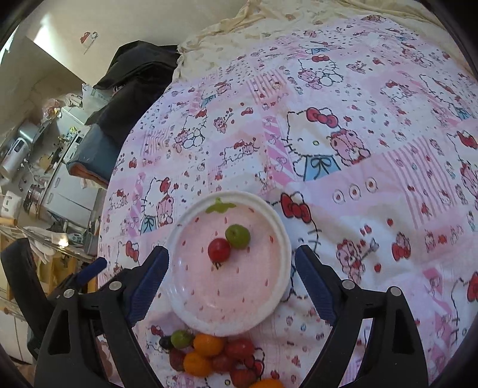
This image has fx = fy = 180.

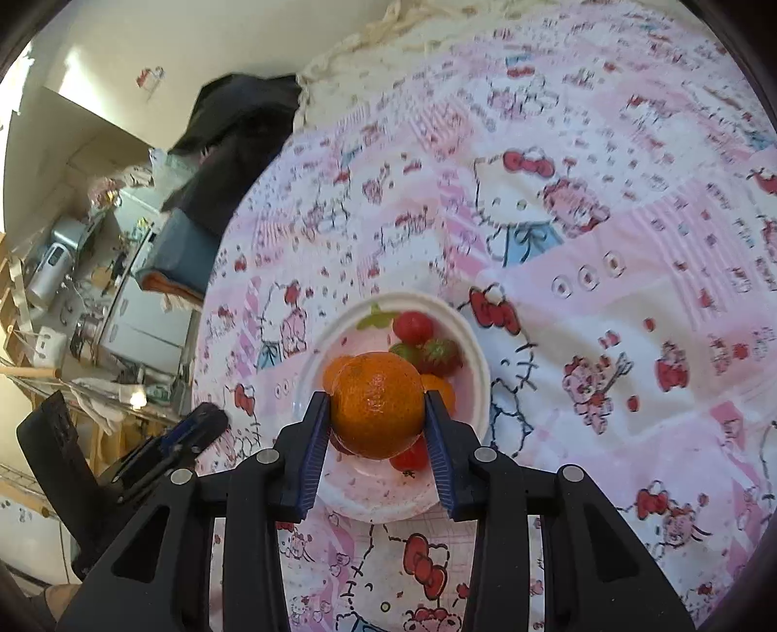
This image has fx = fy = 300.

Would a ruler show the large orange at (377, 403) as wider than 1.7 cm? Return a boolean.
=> true
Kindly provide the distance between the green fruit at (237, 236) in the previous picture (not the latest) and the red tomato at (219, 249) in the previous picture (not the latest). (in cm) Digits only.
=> 3.1
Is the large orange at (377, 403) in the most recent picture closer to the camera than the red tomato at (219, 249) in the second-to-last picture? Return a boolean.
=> true
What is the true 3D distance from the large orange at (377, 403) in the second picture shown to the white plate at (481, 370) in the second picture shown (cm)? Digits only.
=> 11.2
